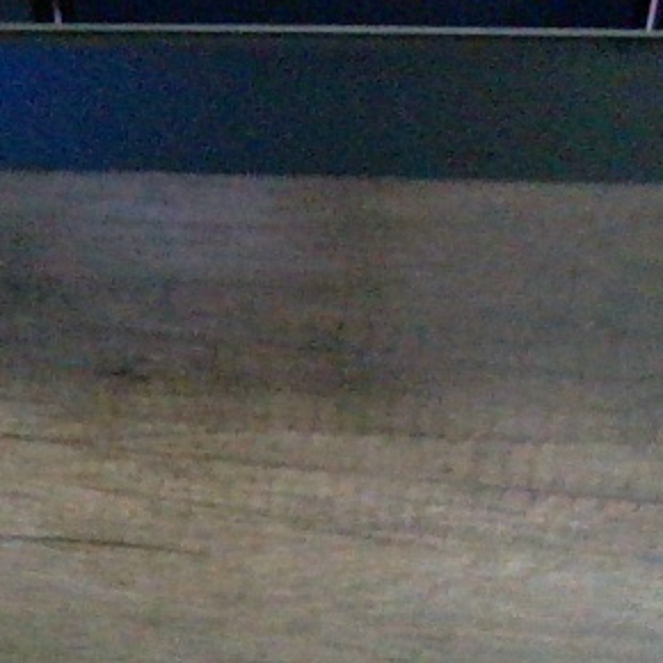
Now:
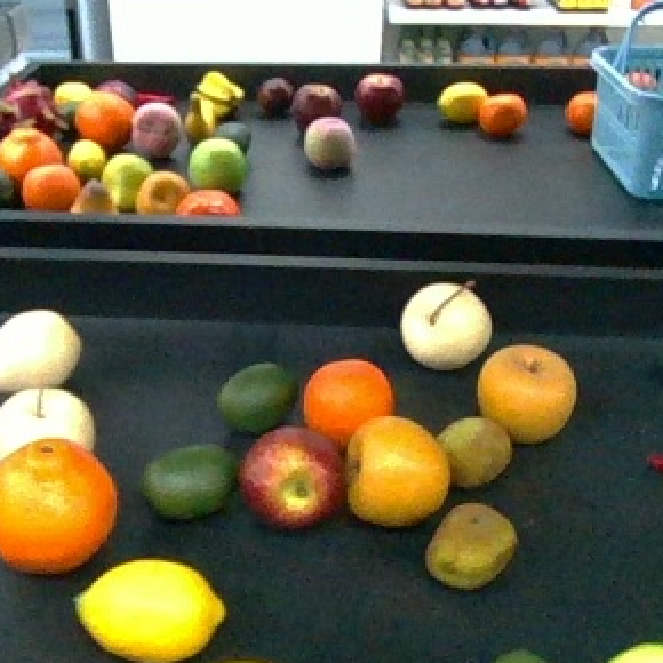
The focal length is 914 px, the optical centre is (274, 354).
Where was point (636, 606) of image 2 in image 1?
hidden
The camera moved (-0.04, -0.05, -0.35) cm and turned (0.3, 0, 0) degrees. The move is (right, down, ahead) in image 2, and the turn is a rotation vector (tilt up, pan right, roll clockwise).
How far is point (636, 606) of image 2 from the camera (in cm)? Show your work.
In image 1: hidden, so can't triangulate
Depth: about 63.8 cm
